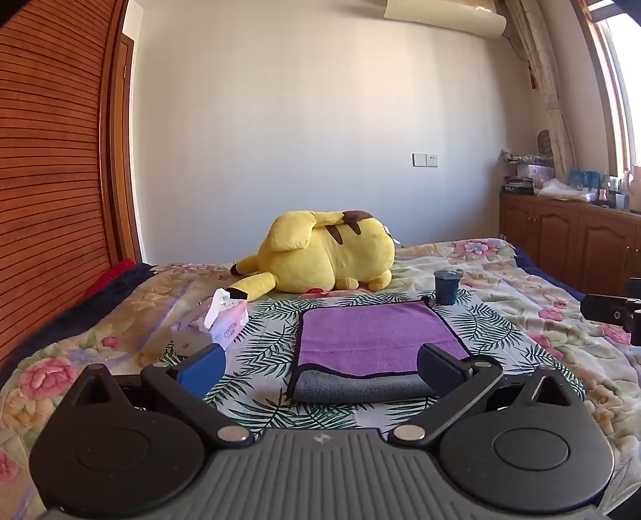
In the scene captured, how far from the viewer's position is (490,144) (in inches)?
64.77

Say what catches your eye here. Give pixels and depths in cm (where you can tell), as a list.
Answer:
- leaf-print cloth (267, 340): 46.8 cm
- bed (541, 288)

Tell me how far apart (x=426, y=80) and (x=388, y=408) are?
237.3 cm

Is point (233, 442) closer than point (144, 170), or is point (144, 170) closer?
point (233, 442)

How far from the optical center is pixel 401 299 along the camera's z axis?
62.4 cm

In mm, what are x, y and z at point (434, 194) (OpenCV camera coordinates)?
(962, -624, 1847)

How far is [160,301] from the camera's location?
0.567 metres

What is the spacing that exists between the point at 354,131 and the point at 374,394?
1932 millimetres

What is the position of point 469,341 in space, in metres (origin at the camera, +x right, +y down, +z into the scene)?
(0.288, 0.138, 0.396)

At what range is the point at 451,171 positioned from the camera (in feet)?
5.819

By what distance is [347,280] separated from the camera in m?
0.771

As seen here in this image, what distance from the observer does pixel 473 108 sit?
1.561 m

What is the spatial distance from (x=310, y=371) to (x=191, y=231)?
209.5 cm

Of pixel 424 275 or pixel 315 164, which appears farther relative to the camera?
pixel 315 164

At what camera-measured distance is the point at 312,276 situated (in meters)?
0.732

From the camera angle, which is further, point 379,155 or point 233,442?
point 379,155

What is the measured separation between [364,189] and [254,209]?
0.906m

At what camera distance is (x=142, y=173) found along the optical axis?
1.878 m
